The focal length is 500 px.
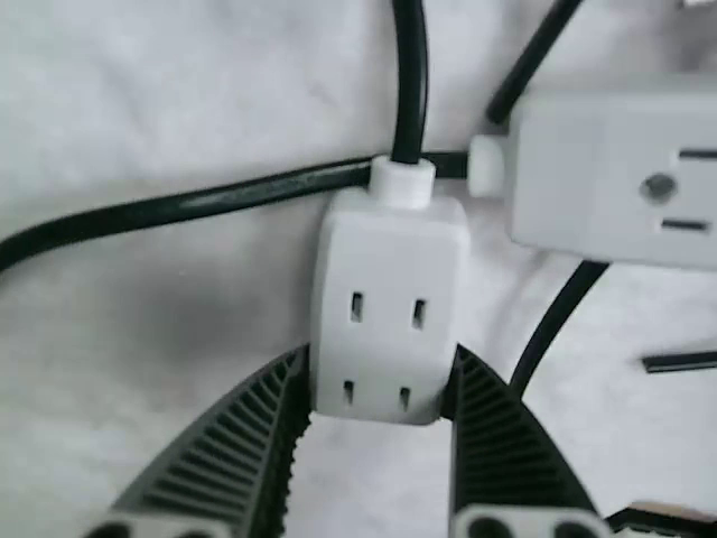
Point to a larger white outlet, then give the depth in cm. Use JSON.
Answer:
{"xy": [616, 181], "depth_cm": 9.0}

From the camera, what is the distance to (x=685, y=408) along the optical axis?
168mm

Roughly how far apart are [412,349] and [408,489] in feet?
0.279

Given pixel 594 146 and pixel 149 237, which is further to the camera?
pixel 149 237

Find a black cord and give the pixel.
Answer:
(169, 209)

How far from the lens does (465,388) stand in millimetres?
108

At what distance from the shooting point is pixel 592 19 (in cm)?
9.7

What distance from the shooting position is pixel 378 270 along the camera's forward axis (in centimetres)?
10.5

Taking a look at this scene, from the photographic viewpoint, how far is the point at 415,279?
105 mm

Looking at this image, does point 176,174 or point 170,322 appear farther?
point 170,322

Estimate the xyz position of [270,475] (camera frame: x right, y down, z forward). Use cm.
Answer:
(-1.6, 3.6, 8.8)

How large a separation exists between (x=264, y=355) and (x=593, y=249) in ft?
0.271

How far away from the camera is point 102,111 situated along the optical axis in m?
0.095

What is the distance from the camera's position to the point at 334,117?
0.101 m

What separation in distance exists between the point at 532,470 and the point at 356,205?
5.9 cm

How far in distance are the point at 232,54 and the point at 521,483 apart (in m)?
0.090

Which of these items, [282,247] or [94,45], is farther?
[282,247]

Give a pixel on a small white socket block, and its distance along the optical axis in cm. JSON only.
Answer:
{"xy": [387, 296], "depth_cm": 10.7}

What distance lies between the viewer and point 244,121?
9.9cm

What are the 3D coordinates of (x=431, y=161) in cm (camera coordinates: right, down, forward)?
(1.5, -2.3, 10.6)
